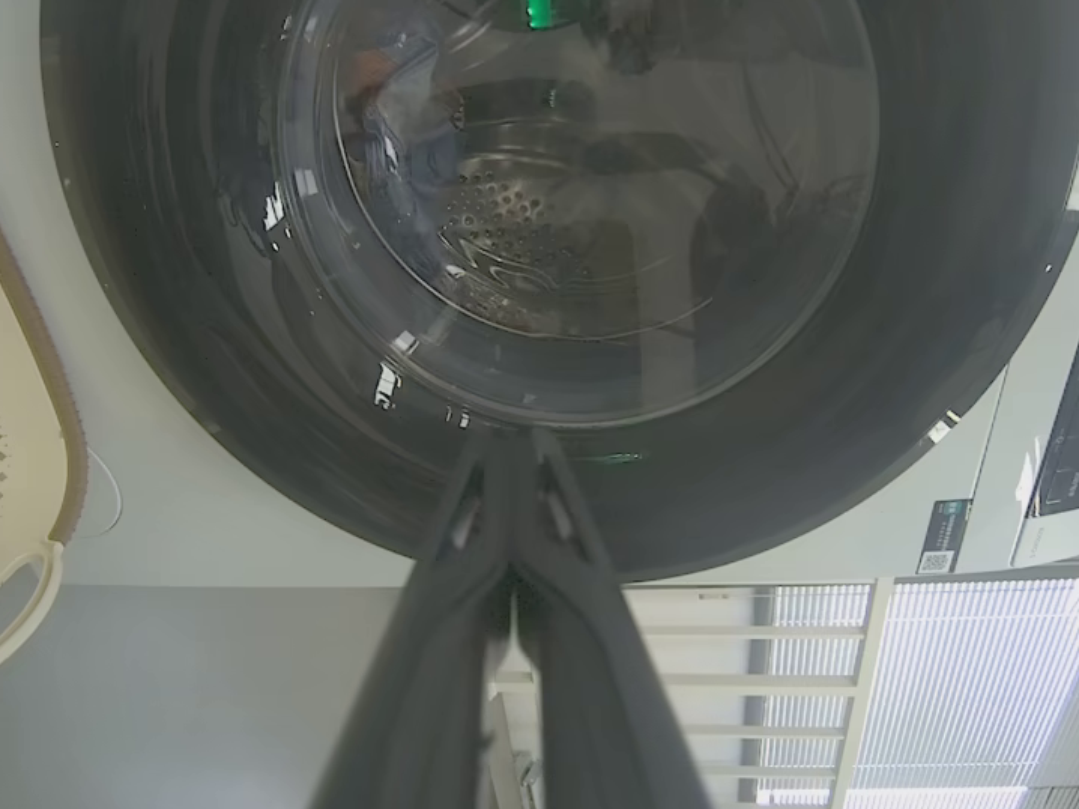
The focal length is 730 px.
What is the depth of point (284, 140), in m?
0.367
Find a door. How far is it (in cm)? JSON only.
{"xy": [142, 92], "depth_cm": 32.8}
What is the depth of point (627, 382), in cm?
41.1
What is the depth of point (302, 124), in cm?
36.8
